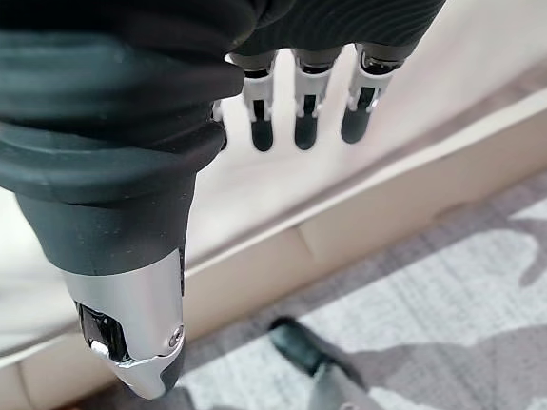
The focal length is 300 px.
measured depth of point (331, 93) ... 29.0 cm.
point (540, 393) or point (381, 5) farther away ... Point (540, 393).
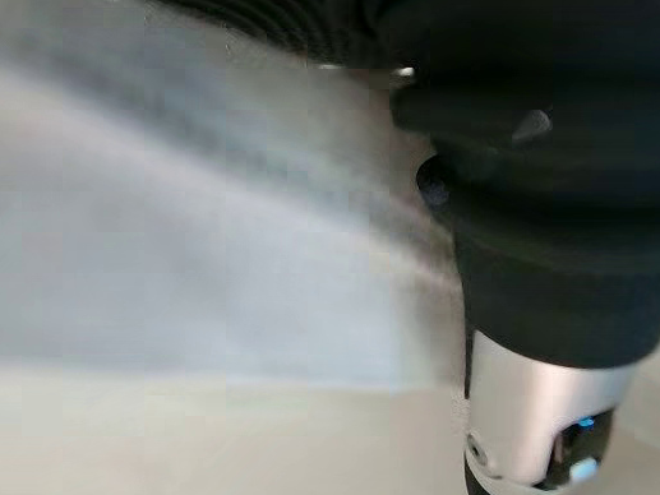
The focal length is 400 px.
measured depth of point (467, 393) ... 12.0 cm.
point (282, 13) or point (36, 328) farther away ... Point (36, 328).
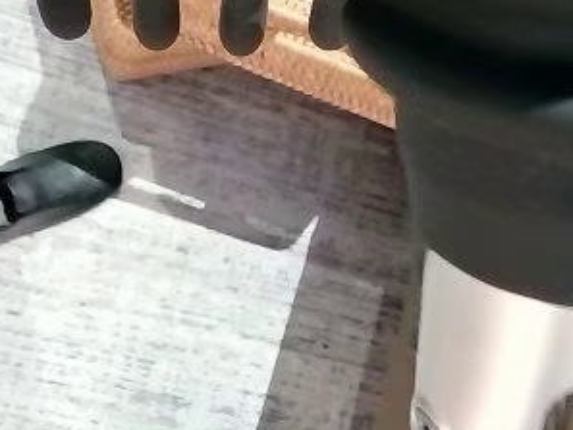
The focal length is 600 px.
measured depth of point (494, 35) ... 6.4 cm.
point (477, 97) or point (51, 97) farther away ... Point (51, 97).
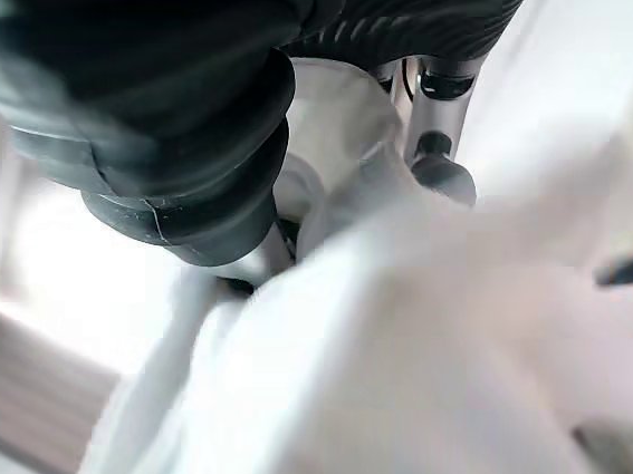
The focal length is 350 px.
measured depth of point (98, 201) ... 6.9 cm.
point (245, 432) or point (428, 143) farther away ... Point (428, 143).
